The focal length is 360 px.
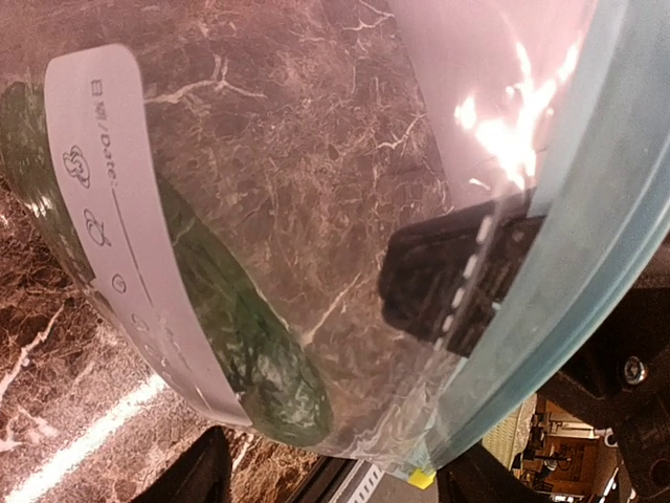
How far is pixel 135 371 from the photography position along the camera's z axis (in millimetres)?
186

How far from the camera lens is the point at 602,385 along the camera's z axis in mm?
65

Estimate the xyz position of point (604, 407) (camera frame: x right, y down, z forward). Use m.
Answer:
(0.070, 0.039, 0.066)

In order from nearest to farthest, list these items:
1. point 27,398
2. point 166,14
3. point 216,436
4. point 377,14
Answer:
point 216,436, point 27,398, point 166,14, point 377,14

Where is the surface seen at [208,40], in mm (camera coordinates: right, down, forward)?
(-90, -163, 233)

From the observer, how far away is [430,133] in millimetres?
547

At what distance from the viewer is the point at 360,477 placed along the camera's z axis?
13.89 inches

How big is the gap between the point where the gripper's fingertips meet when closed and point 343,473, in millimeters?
298

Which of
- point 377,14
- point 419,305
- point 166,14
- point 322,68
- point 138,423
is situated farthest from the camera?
point 377,14

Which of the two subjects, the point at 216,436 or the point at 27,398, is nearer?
the point at 216,436

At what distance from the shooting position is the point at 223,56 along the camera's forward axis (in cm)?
24.4

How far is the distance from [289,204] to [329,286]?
85 millimetres

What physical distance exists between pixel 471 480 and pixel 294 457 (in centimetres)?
25.8

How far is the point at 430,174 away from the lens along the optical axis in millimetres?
530

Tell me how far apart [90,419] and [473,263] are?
212 mm

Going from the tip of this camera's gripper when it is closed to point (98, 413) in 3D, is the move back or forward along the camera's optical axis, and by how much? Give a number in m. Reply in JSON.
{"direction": "forward", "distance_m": 0.072}

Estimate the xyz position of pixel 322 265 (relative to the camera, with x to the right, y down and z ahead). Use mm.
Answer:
(-3, 12, 324)

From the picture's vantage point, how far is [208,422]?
222 millimetres

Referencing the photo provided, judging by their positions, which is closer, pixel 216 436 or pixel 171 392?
pixel 216 436

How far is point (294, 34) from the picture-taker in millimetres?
307

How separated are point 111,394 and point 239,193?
16.3cm

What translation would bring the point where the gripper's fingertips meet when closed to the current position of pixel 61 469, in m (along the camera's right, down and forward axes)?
(-0.153, 0.069, 0.046)

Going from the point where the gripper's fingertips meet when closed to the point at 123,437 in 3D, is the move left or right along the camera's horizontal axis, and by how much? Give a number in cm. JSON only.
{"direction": "left", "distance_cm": 12.5}

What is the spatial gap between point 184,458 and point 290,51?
333 millimetres

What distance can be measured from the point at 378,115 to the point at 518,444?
2.609 feet

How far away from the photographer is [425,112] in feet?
1.766

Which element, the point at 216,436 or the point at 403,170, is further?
the point at 403,170
